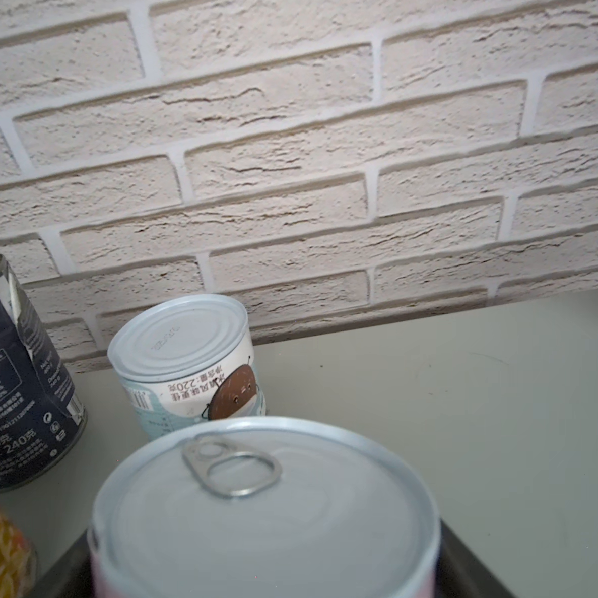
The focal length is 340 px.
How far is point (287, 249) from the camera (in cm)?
35.8
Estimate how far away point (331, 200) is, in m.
0.335
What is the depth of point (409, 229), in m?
0.352
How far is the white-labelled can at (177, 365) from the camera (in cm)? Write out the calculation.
Actual span ≈ 6.6 cm
Endpoints: (119, 378), (252, 349)
Apparent span = √((252 − 119)² + (378 − 349)²) = 136 px
Depth = focal length × actual span ÷ apparent span = 340 × 6.6 ÷ 136 = 16.5 cm
